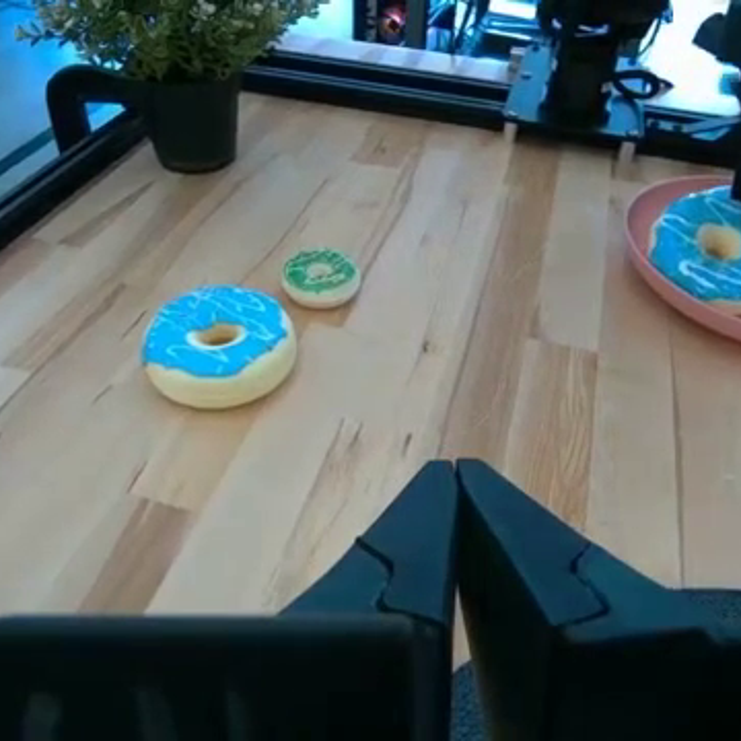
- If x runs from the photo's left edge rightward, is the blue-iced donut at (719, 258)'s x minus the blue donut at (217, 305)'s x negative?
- no
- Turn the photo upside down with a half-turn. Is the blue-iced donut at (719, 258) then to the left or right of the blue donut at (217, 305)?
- left
